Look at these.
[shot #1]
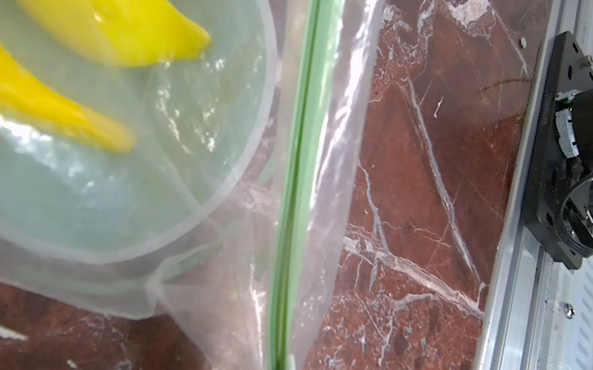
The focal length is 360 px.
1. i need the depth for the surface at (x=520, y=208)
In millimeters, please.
Close to 261 mm.
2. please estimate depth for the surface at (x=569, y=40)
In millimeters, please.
About 340 mm from the camera.
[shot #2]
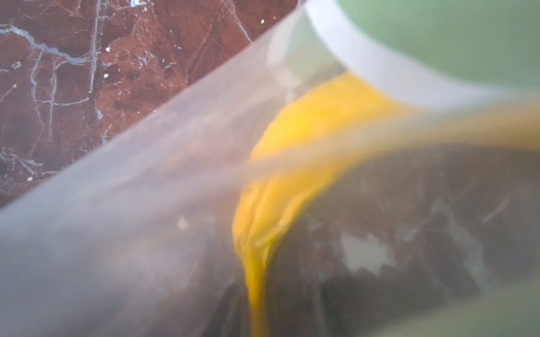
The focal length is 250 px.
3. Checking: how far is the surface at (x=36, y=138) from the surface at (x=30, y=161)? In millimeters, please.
My estimate is 12 mm.
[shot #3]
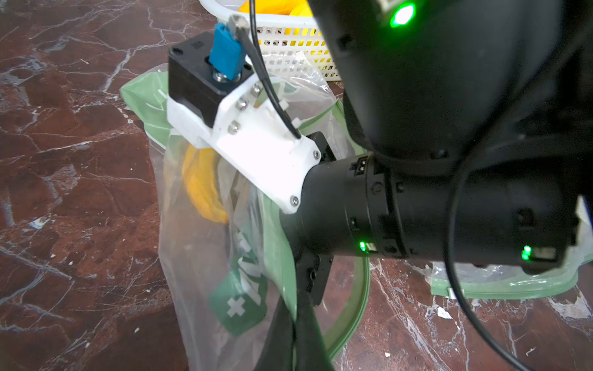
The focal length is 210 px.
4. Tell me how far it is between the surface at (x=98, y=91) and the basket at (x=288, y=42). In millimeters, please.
234 mm
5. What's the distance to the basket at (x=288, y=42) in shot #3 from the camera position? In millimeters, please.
I'd estimate 241 mm.
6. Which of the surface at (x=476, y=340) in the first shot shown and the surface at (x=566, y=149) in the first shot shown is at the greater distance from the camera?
The surface at (x=566, y=149) in the first shot shown is the more distant one.
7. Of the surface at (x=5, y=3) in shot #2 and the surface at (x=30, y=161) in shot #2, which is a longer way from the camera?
The surface at (x=5, y=3) in shot #2, by depth.
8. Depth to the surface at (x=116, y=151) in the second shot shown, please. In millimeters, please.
126 mm, roughly.
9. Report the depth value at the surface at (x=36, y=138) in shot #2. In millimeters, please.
The depth is 135 mm.
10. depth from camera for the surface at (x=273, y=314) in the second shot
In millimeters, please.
Approximately 101 mm.
